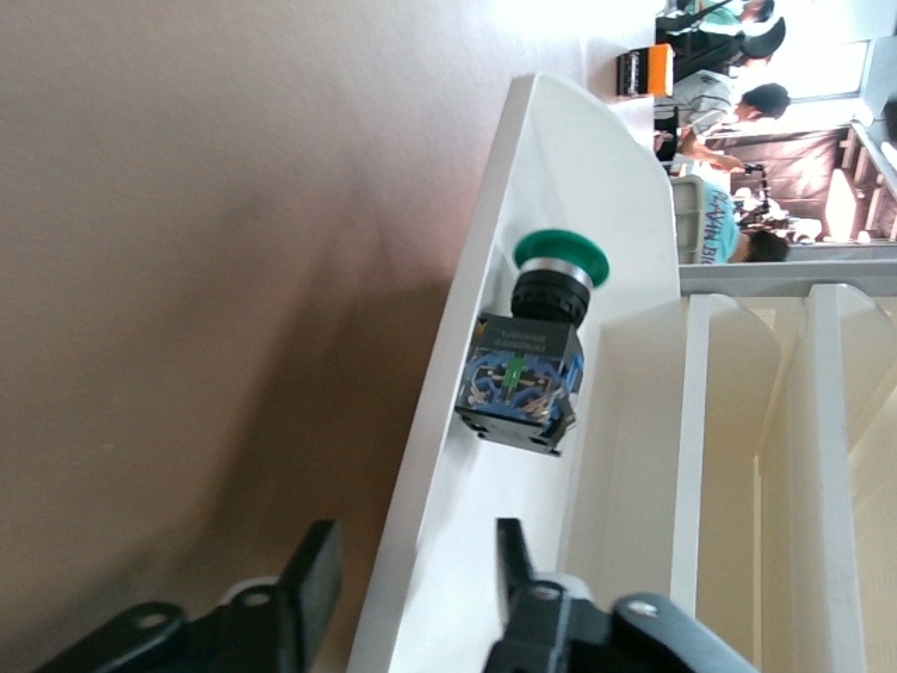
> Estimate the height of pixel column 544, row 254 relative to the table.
around 0.092 metres
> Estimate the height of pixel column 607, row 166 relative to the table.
around 0.100 metres
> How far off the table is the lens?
around 0.152 metres
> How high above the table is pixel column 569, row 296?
around 0.104 metres
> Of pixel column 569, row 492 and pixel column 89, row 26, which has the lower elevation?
pixel column 89, row 26
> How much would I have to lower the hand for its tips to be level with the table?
around 0.077 metres
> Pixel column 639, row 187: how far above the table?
around 0.114 metres
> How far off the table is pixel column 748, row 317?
around 0.176 metres
